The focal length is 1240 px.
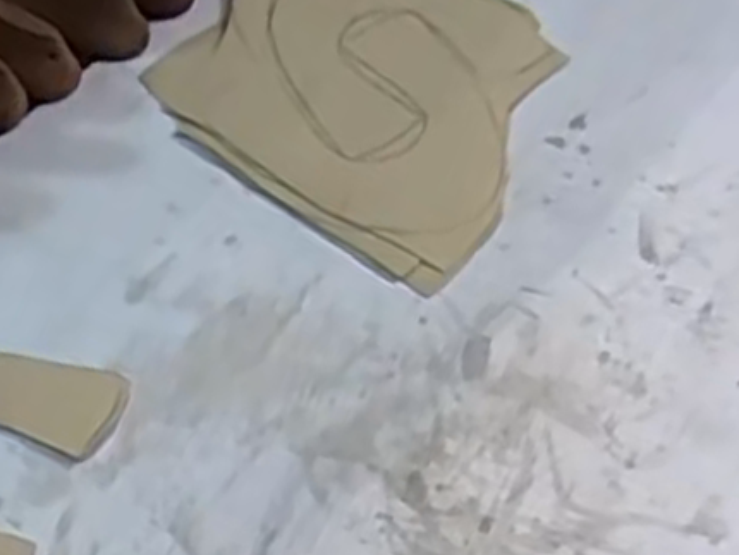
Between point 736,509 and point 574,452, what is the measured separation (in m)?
0.084

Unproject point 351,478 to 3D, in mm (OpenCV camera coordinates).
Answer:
(-9, 103, 628)

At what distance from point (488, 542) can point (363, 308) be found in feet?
0.529

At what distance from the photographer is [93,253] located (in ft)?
2.408

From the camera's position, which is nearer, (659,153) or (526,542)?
(526,542)

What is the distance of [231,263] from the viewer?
2.378 ft

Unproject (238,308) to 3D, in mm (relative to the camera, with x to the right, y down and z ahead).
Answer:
(-75, 18, 703)

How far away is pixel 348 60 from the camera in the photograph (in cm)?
81.4

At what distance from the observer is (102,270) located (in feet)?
2.378

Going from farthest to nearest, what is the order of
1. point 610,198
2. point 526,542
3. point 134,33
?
point 134,33 → point 610,198 → point 526,542

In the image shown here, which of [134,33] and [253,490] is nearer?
[253,490]

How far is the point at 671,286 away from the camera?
69.7 cm

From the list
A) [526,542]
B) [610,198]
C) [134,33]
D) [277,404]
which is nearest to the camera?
[526,542]

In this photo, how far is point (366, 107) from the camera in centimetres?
78.7

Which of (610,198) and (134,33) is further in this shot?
(134,33)

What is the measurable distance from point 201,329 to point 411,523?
0.170 meters

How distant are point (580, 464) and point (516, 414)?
43 millimetres

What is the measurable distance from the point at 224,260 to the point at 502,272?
6.35 inches

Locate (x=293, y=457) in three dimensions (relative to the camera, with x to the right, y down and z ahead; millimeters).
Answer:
(-40, 95, 644)

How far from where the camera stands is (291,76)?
0.807 meters

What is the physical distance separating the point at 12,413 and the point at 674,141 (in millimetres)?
414

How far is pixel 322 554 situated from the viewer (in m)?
0.603

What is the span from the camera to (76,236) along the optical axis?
74.2 cm
